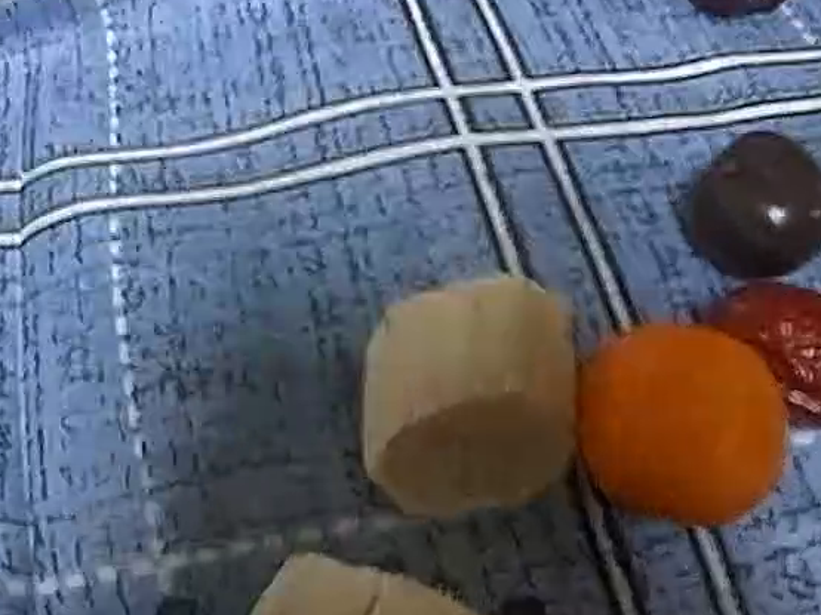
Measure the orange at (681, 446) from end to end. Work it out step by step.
Actual size ≈ 2.8 cm
Edge pixels: (681, 323), (681, 522)
Apparent size = 522 - 323 = 199 px
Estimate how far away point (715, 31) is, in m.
0.182
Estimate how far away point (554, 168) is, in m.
0.168
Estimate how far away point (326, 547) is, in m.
0.138
